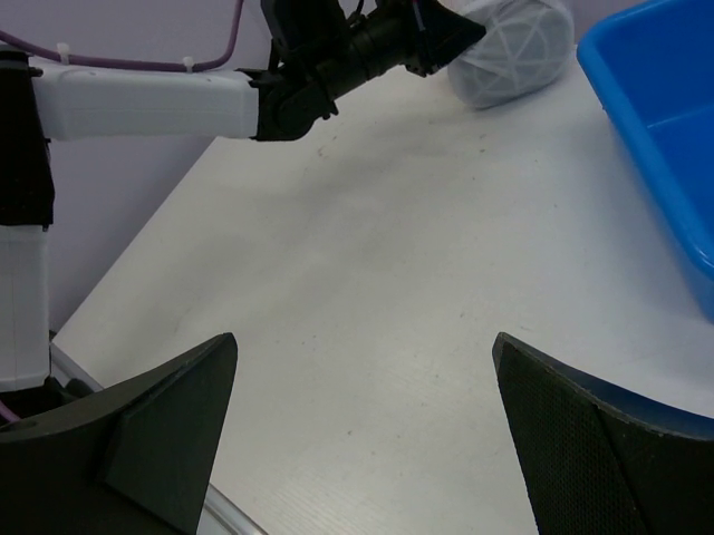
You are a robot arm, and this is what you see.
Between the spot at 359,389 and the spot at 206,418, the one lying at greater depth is the spot at 359,389.
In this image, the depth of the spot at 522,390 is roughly 12 cm.
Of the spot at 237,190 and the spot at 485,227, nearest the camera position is the spot at 485,227.
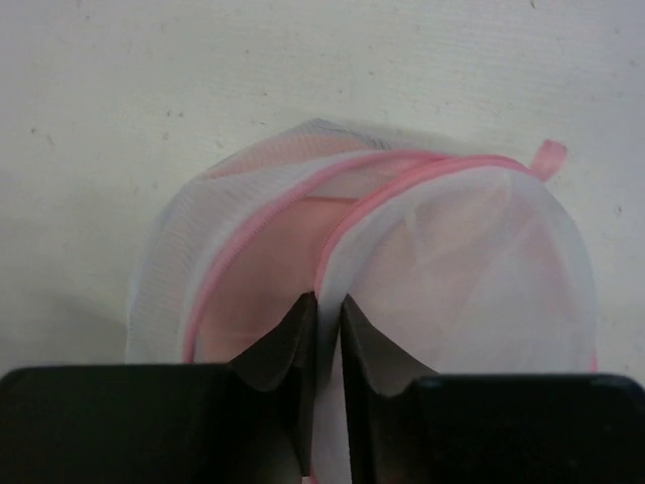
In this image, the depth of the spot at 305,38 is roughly 24 cm.
